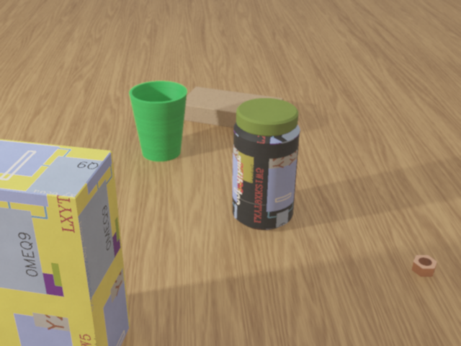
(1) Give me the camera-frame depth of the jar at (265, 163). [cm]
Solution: Somewhere near 55.6 cm.
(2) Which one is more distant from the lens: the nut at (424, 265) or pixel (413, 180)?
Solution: That's pixel (413, 180).
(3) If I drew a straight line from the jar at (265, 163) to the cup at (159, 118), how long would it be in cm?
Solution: roughly 18.2 cm
